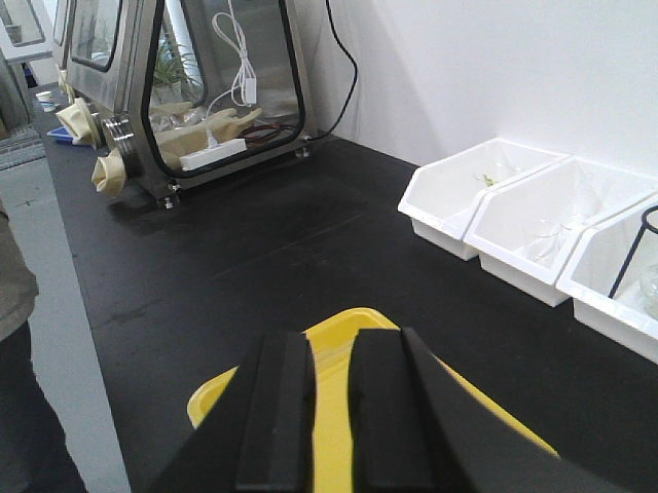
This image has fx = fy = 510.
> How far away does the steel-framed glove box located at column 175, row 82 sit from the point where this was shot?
47.0 inches
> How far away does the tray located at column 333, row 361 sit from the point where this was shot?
25.6 inches
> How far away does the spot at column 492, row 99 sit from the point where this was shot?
36.0 inches
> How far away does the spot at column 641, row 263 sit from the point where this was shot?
24.5 inches
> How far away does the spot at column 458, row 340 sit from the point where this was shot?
25.6 inches
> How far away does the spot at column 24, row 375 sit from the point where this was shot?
33.1 inches
